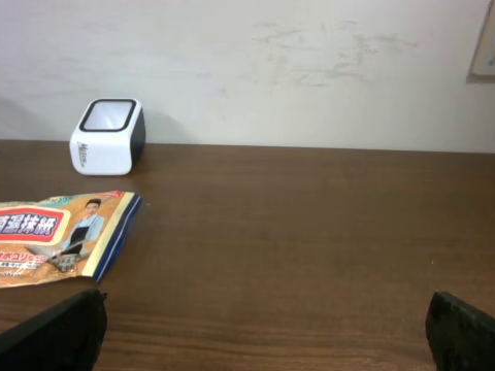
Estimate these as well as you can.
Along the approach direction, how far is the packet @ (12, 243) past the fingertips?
19.9 centimeters
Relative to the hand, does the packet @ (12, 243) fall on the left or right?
left
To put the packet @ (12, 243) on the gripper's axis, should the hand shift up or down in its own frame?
down
